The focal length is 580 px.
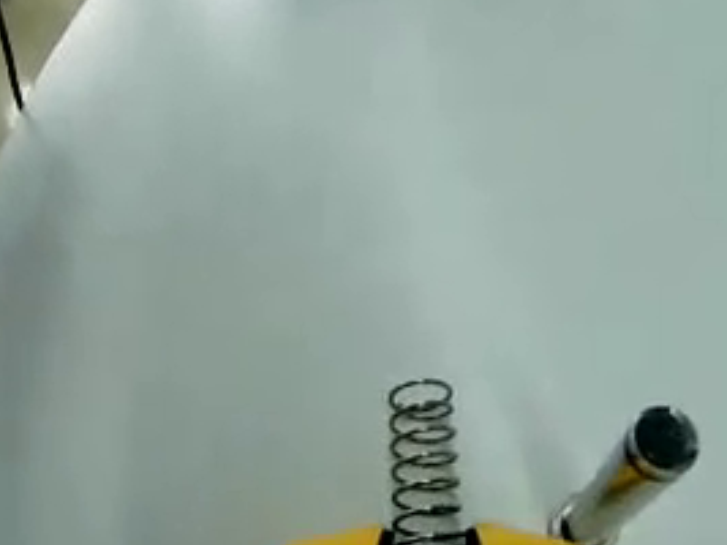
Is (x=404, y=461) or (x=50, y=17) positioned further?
(x=50, y=17)

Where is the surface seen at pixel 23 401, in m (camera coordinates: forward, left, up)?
(0.155, 0.108, -0.040)

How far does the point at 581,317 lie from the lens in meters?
0.15

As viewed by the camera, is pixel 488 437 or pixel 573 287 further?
pixel 573 287

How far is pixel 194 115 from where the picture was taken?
0.24 metres

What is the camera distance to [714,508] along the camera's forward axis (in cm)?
11.4

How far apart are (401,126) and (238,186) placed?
0.216ft

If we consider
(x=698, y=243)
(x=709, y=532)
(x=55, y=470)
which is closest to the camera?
(x=709, y=532)

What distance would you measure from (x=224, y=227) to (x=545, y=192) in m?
0.11

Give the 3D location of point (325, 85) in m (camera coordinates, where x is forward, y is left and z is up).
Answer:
(0.239, 0.018, 0.080)

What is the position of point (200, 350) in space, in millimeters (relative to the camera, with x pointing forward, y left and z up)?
(161, 48, -22)

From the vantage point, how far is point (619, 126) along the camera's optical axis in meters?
0.20

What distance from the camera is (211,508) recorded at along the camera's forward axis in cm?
13.1

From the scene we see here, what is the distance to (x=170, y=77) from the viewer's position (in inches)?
10.28

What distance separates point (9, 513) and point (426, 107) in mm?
206

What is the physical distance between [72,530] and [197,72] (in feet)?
0.69

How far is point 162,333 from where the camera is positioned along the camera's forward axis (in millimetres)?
166

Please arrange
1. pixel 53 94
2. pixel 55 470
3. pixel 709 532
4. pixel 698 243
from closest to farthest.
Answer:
pixel 709 532 < pixel 55 470 < pixel 698 243 < pixel 53 94

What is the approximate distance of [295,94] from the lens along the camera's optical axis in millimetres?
236

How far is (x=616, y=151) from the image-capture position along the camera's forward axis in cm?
19.6

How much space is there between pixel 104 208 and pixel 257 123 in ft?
0.23

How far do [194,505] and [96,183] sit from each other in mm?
142

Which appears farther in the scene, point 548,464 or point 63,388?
point 63,388
